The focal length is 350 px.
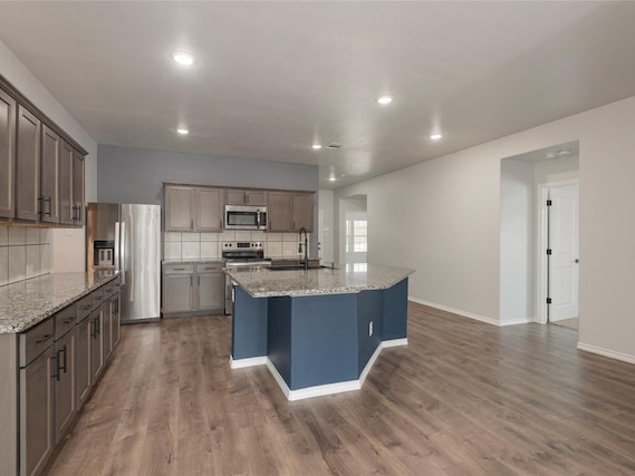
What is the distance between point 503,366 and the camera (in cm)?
358

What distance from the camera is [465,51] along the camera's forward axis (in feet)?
8.77

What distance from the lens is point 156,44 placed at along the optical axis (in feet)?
8.32

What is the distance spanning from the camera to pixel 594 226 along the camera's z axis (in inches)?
158

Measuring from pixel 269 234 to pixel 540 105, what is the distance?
174 inches

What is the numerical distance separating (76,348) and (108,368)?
127 centimetres

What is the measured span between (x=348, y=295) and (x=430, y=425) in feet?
3.63

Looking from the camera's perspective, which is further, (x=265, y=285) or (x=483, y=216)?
(x=483, y=216)

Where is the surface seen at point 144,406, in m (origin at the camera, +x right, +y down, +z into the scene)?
(-1.33, 1.30, 2.66)

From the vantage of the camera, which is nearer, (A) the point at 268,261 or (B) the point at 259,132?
(B) the point at 259,132

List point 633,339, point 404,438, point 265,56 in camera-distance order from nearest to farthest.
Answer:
1. point 404,438
2. point 265,56
3. point 633,339

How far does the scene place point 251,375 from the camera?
3286mm

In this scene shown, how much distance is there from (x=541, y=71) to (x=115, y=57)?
3544mm

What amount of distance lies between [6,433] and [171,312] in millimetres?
3995

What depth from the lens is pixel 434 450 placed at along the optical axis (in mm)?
2164

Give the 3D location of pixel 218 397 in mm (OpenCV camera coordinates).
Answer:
(-812, 1302, 2825)

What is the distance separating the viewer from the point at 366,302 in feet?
11.1

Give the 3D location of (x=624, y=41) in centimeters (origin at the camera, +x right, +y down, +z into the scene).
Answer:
(225, -144, 260)

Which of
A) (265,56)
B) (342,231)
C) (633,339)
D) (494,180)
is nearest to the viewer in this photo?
(265,56)

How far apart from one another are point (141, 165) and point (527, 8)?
5.32 m

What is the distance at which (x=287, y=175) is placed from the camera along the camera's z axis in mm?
6517

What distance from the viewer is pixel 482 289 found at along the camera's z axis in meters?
5.45

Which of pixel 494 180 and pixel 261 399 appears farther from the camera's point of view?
pixel 494 180
